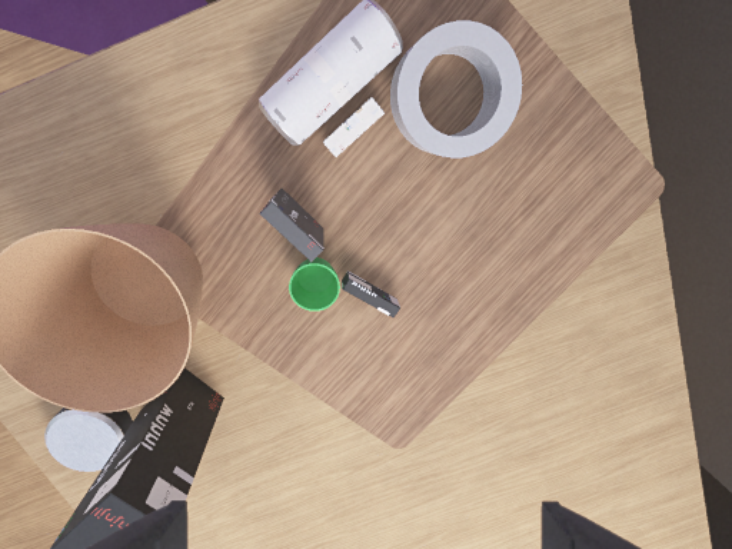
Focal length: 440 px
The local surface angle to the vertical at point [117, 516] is 90°.
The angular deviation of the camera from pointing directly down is 19°.
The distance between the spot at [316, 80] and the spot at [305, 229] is 5 inches.
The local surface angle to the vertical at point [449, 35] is 90°.
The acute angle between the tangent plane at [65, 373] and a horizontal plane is 81°.
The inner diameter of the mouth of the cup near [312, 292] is 2 inches.
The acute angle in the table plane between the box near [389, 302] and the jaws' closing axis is 32°.
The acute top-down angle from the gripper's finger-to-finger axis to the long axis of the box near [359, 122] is 41°.
